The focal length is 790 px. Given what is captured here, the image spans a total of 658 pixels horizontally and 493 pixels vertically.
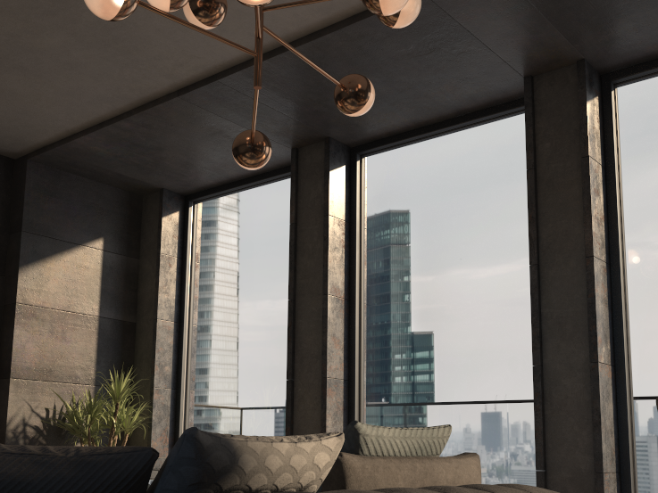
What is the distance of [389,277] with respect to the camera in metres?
5.75

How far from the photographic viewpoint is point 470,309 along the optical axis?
5.29 metres

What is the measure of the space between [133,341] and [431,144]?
320 centimetres

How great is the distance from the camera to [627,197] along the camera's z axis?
15.8ft

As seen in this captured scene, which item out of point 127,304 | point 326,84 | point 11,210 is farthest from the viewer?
point 127,304

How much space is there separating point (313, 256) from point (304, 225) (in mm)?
271

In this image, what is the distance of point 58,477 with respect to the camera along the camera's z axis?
4.95 ft

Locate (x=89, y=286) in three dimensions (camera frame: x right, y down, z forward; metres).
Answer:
(-2.07, 0.35, 6.73)

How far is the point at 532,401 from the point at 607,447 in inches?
24.8

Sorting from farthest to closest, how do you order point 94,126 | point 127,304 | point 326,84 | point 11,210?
point 127,304 → point 11,210 → point 94,126 → point 326,84

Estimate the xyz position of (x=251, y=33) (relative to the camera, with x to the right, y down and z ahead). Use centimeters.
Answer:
(-45, -122, 466)

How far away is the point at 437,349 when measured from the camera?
538cm

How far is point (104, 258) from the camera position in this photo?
6898 mm

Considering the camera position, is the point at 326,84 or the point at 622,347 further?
the point at 326,84

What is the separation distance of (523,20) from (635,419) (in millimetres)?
2305

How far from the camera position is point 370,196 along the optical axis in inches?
237

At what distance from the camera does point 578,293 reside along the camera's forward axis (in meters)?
4.58

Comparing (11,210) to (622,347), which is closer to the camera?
(622,347)

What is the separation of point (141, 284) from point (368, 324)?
2417 millimetres

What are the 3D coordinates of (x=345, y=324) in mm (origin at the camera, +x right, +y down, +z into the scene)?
(125, 581, 5806)

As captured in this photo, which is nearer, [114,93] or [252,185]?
[114,93]

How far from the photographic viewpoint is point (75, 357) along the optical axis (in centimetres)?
650

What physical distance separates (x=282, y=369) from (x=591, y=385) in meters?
2.58
